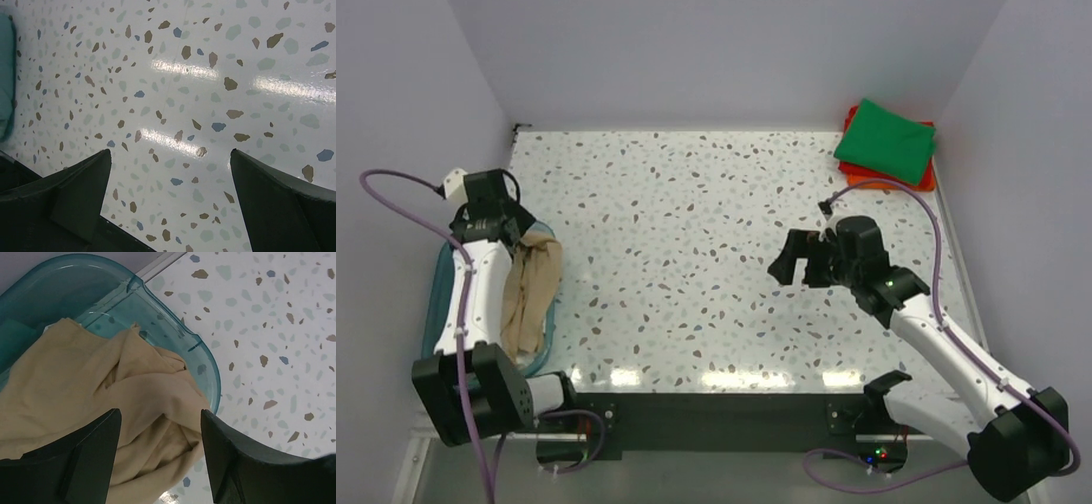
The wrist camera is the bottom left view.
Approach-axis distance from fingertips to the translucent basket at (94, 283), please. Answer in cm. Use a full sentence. In the pointing direction, the distance still to close between the jaws and the translucent basket at (94, 283) is 16.0 centimetres.
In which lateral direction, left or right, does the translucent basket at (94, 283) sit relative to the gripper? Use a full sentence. The lateral correction needed for the translucent basket at (94, 283) is to the left.
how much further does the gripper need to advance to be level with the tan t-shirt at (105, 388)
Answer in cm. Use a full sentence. In the gripper's forward direction, the gap from the tips to the tan t-shirt at (105, 388) measures 6.0 centimetres.
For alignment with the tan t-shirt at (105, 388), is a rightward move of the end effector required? no
